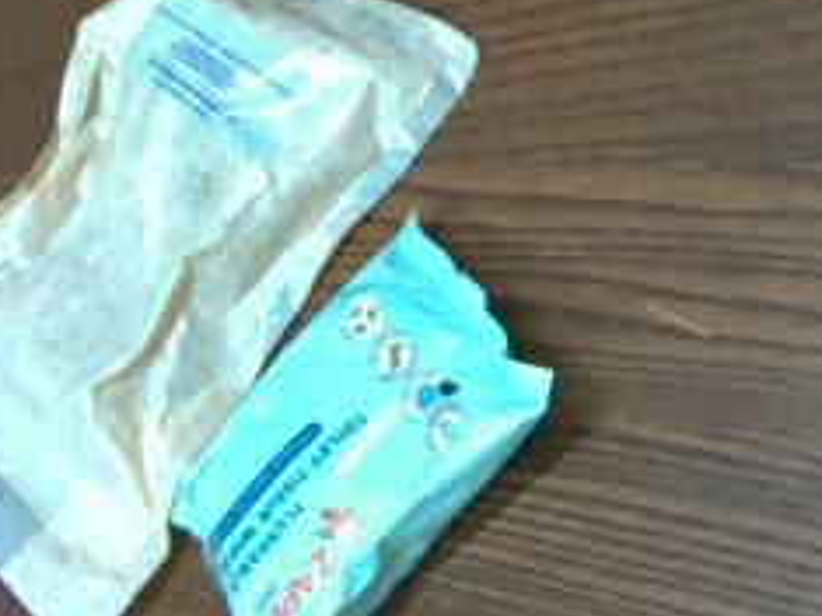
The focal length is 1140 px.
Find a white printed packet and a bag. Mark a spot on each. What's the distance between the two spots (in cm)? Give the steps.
White printed packet: at (40, 358), depth ≈ 38.3 cm
Bag: at (390, 407), depth ≈ 29.9 cm
Difference across the image ≈ 12.9 cm
Depth difference = 38.3 − 29.9 = 8.4 cm
Straight-line distance = √(difference across the image² + depth difference²) = √(12.9² + 8.4²) = 15.4 cm
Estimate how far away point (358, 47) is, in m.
0.366
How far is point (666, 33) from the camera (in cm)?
32.4
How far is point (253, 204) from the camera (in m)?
0.359
